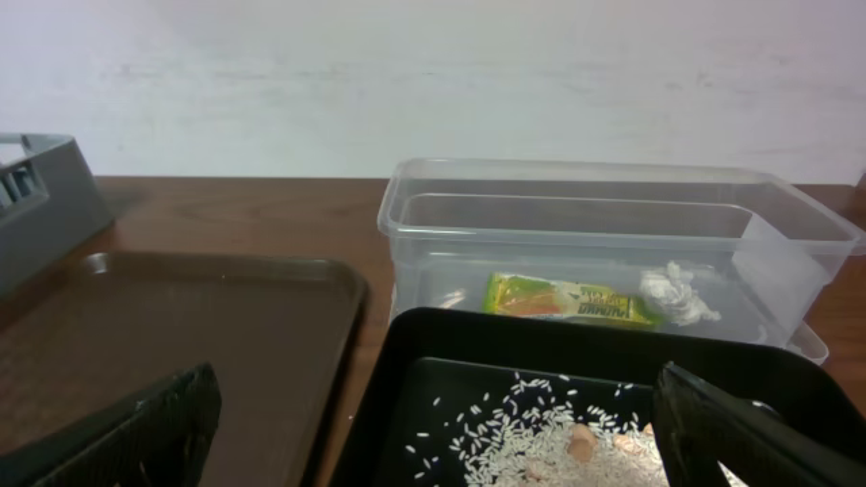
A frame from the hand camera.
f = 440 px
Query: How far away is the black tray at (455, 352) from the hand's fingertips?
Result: 9.1 in
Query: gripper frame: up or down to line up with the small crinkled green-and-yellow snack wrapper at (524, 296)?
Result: down
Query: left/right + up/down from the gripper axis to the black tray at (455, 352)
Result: 0.7 in to the right / 5.4 in down
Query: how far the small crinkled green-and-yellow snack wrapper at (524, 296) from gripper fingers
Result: 9.4 in
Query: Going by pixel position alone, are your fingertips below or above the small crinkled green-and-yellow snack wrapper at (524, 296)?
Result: below
